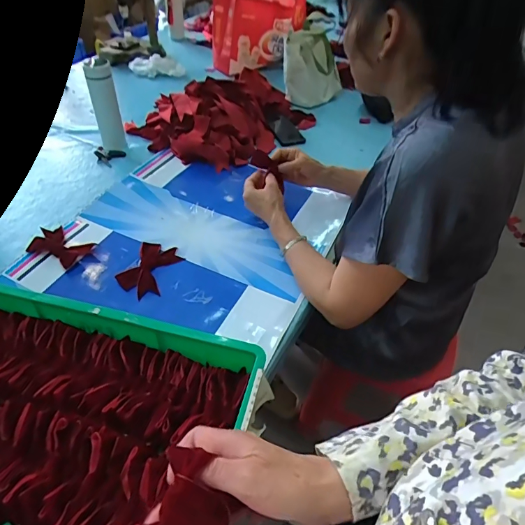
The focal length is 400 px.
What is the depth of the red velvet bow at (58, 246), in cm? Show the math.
Opposite edges: (40, 228), (90, 253)
Real size ≈ 11.4 cm
Size in pixels = √((90 − 40)² + (253 − 228)²) = 56 px
Distance = focal length × real size / size in pixels = 400 × 11.4 / 56 = 81.4 cm
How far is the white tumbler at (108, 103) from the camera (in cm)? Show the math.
Opposite edges: (94, 56), (116, 151)
Real size ≈ 25.5 cm
Size in pixels = √((116 − 94)² + (151 − 56)²) = 98 px
Distance = focal length × real size / size in pixels = 400 × 25.5 / 98 = 104.1 cm
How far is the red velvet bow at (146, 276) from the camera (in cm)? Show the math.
Opposite edges: (177, 248), (137, 297)
Real size ≈ 12.5 cm
Size in pixels = √((177 − 137)² + (297 − 248)²) = 63 px
Distance = focal length × real size / size in pixels = 400 × 12.5 / 63 = 79.4 cm
